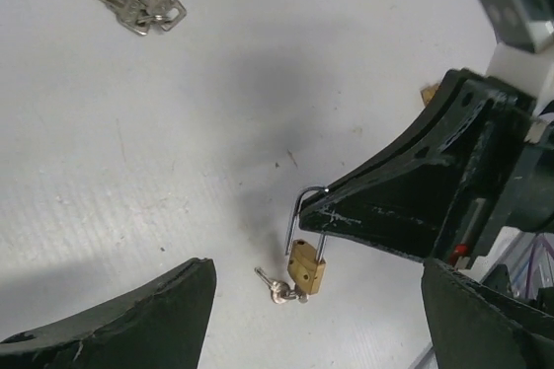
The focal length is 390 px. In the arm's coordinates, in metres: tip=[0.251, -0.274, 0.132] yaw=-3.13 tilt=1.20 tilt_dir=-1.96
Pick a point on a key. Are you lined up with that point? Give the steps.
Key: at (128, 9)
Spot straight below the gripper: (183, 271)
Offset right in the picture ≈ -0.047 m
Offset up in the picture ≈ 0.143 m
Picture right, in the arm's axes = (cos(yaw), sin(yaw)) = (cos(-3.13), sin(-3.13)) = (-1.000, -0.012)
Picture up, in the arm's axes = (-sin(yaw), cos(yaw)) = (0.012, -1.000)
Move = offset right × picture right + offset up × picture up = -0.047 × (-1.000, -0.012) + 0.143 × (0.012, -1.000) = (0.049, -0.142) m
New position = tip + move = (0.251, -0.274) + (0.049, -0.142) = (0.300, -0.416) m
Distance to move = √(0.049² + (-0.142)²) = 0.150 m
Lined up (within 0.02 m)? 0.150 ≥ 0.02, so no
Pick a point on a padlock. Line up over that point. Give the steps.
Padlock: at (306, 264)
Spot straight below the gripper: (183, 271)
Offset right in the picture ≈ 0.069 m
Offset up in the picture ≈ 0.006 m
Picture right, in the arm's axes = (cos(yaw), sin(yaw)) = (cos(-3.13), sin(-3.13)) = (-1.000, -0.012)
Picture up, in the arm's axes = (-sin(yaw), cos(yaw)) = (0.012, -1.000)
Move = offset right × picture right + offset up × picture up = 0.069 × (-1.000, -0.012) + 0.006 × (0.012, -1.000) = (-0.069, -0.007) m
New position = tip + move = (0.251, -0.274) + (-0.069, -0.007) = (0.182, -0.281) m
Distance to move = √((-0.069)² + (-0.007)²) = 0.069 m
Lined up to begin with (within 0.02 m)? 0.069 ≥ 0.02, so no
